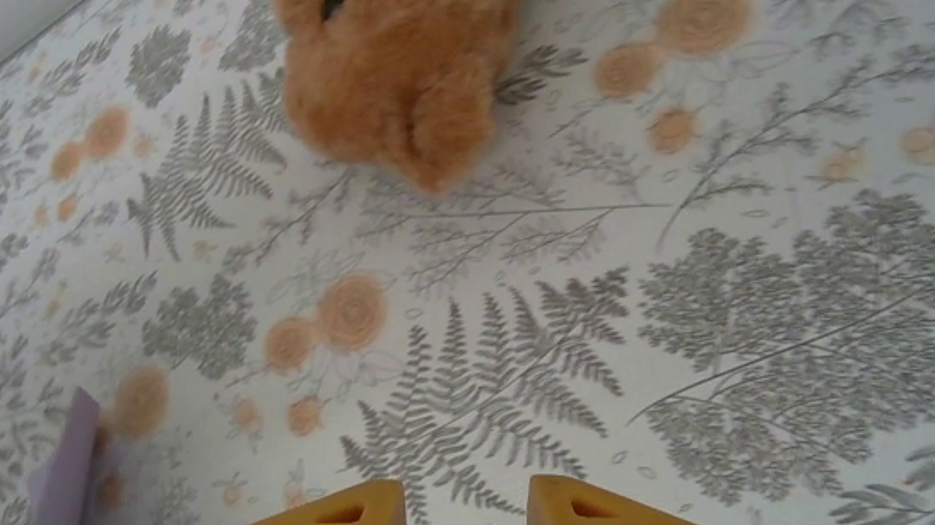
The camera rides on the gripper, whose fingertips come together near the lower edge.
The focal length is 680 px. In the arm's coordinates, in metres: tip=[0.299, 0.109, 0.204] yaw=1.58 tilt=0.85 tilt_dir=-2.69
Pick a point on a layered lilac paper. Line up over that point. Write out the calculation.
Layered lilac paper: pixel (57, 491)
Going straight down, the gripper lands at: (682, 485)
Gap right in the image ~ -0.314 m
Gap up in the image ~ -0.005 m
Image right, in the arm's axes = (cos(yaw), sin(yaw)) = (cos(1.58), sin(1.58)) = (-0.009, 1.000)
Image up, in the arm's axes = (-sin(yaw), cos(yaw)) = (-1.000, -0.009)
Move = gap right * image right + gap up * image up = -0.314 * (-0.009, 1.000) + (-0.005) * (-1.000, -0.009) = (0.008, -0.314) m
Goal = tip + move = (0.299, 0.109) + (0.008, -0.314) = (0.307, -0.205) m
Distance to move = sqrt(0.008**2 + (-0.314)**2) = 0.314 m
Lined up before moving (within 0.02 m)? 0.314 >= 0.02, so no
